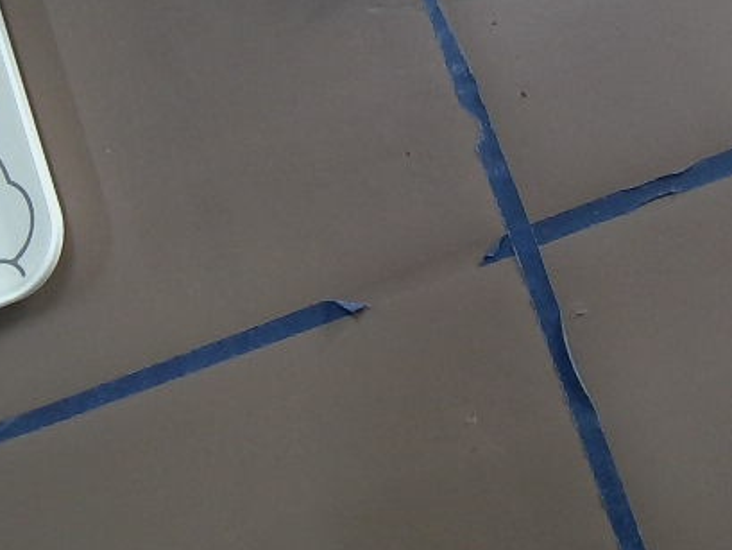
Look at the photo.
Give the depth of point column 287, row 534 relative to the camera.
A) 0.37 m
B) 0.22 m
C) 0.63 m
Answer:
A)
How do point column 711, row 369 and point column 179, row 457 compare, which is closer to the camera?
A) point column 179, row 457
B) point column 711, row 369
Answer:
B)
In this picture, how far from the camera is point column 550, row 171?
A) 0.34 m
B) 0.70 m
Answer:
A)
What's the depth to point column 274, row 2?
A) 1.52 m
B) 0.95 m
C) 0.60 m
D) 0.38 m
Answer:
D)
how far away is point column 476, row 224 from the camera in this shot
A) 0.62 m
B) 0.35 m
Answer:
B)
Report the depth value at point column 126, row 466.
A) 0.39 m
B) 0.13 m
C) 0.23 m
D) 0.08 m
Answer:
A)
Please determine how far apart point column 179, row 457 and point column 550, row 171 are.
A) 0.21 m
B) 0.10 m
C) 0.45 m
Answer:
A)
